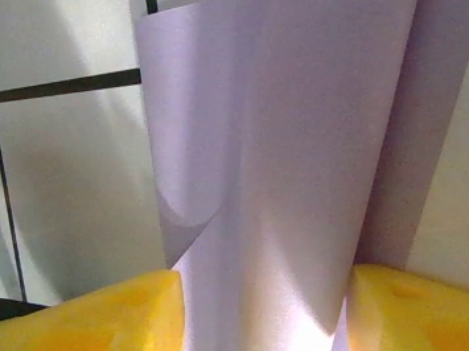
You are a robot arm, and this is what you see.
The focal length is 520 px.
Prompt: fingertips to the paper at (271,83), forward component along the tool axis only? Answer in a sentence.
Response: To be level with the paper at (271,83), the gripper must still advance 1.7cm.

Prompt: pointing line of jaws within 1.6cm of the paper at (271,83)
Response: no

